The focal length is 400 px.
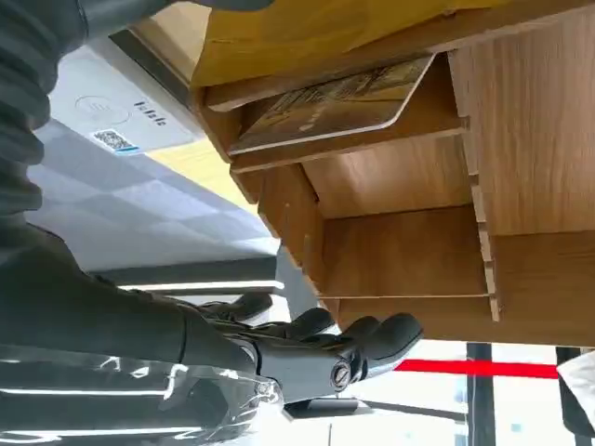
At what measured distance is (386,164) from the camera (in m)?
0.217

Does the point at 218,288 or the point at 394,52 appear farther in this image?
the point at 218,288

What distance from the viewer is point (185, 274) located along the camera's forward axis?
4084 mm

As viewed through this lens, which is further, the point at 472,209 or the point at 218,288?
the point at 218,288

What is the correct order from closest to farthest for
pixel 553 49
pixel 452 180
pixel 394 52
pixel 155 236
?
pixel 394 52 < pixel 553 49 < pixel 452 180 < pixel 155 236

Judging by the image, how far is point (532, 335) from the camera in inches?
8.05

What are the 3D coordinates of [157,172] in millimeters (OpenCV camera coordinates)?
(-752, -273, 2198)

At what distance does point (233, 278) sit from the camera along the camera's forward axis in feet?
12.335

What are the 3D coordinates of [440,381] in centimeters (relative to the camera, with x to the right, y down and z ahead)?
(123.1, 136.7, 339.7)

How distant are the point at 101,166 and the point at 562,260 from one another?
2.350 metres

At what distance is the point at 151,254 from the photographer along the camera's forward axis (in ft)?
12.564

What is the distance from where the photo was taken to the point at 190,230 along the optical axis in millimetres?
3098

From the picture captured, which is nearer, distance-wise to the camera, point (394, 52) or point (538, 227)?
point (394, 52)

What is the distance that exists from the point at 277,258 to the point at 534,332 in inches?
131.52

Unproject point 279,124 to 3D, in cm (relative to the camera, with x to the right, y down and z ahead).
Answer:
(-0.5, -3.0, 12.4)

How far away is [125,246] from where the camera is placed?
367.4cm

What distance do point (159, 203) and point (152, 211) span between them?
17.2 centimetres

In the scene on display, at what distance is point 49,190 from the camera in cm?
258.5

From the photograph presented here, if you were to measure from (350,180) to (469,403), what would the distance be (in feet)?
11.396

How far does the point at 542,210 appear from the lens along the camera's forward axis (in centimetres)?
21.0

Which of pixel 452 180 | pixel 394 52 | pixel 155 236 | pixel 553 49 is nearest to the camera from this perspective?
pixel 394 52

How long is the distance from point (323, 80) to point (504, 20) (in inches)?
2.26

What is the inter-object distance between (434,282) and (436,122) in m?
0.102
